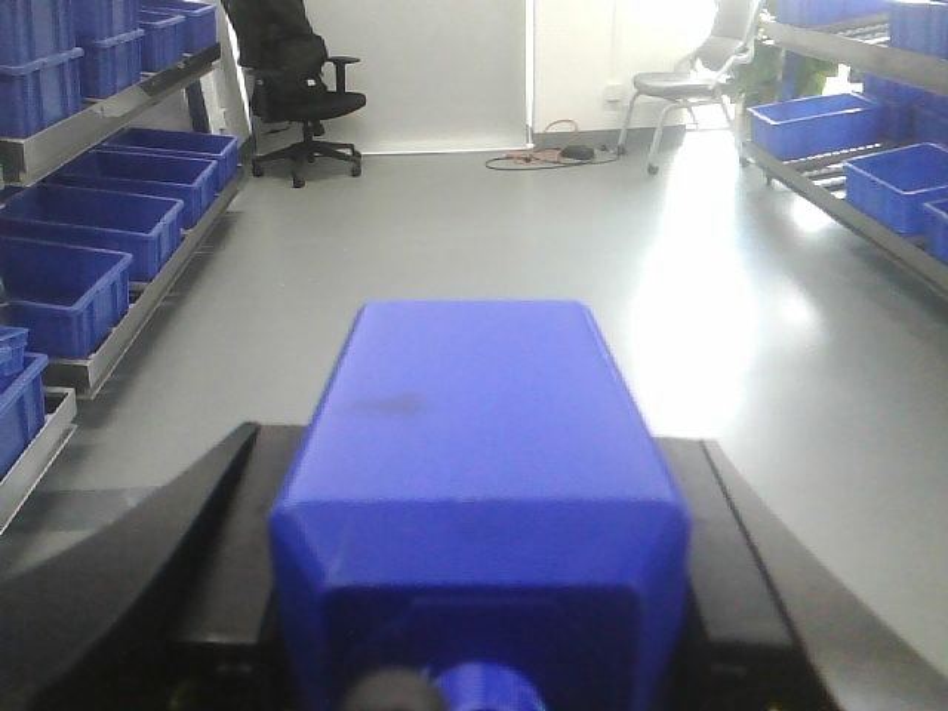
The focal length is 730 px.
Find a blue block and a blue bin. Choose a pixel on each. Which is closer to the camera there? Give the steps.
Blue block: pixel (479, 507), depth ≈ 7.3 cm
Blue bin: pixel (156, 233), depth ≈ 220.5 cm
Depths: 7.3 < 220.5
Closer: blue block
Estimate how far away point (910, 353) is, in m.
2.040
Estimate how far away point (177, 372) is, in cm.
217.2
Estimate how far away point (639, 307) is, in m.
2.396
